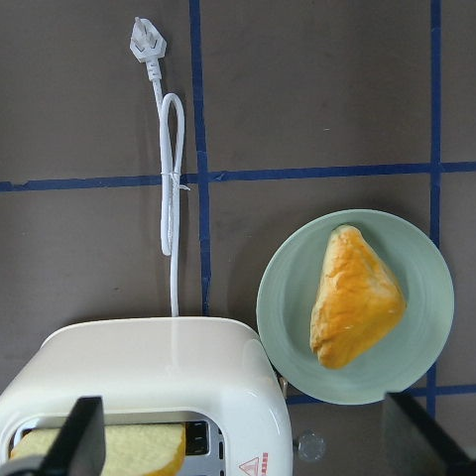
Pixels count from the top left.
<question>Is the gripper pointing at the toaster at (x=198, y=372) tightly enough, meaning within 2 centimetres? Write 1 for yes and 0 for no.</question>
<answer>0</answer>
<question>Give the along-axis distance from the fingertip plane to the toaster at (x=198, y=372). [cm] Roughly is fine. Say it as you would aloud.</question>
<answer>eighteen centimetres</answer>
